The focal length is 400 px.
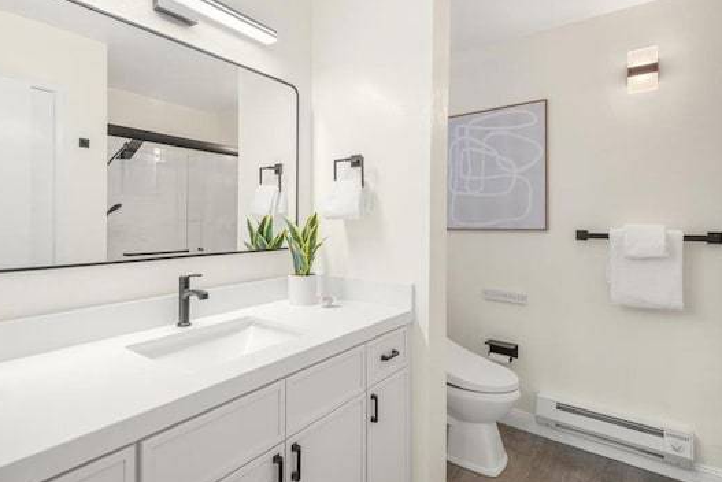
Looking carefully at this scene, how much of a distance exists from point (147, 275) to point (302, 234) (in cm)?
68

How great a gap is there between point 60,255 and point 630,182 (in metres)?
2.60

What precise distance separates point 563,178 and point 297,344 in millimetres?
1972

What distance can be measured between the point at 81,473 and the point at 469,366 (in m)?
1.92

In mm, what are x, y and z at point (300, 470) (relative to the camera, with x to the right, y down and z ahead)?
(-171, 637, 1131)

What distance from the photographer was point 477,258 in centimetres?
274

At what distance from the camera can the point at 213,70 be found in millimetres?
1498

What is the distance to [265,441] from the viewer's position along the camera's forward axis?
1.02 m

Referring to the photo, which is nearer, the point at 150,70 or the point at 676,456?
the point at 150,70

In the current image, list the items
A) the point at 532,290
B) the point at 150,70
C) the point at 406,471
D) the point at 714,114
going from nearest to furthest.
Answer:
1. the point at 150,70
2. the point at 406,471
3. the point at 714,114
4. the point at 532,290

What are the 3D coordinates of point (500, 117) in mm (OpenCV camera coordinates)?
(885, -797, 2586)

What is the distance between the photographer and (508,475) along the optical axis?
2123 mm

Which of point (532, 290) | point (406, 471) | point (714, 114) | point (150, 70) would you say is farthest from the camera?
point (532, 290)

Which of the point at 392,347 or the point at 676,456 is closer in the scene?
the point at 392,347

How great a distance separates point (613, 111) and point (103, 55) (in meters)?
2.44

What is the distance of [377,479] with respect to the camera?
1477 millimetres

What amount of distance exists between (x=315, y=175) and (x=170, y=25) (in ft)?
2.91

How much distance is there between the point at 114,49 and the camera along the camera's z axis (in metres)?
1.21

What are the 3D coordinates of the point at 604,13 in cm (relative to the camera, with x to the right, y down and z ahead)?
(134, -126, 225)

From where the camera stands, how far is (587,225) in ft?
7.75

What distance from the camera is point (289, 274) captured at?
1894mm

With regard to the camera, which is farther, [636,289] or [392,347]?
[636,289]

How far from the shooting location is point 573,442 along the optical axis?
240 cm
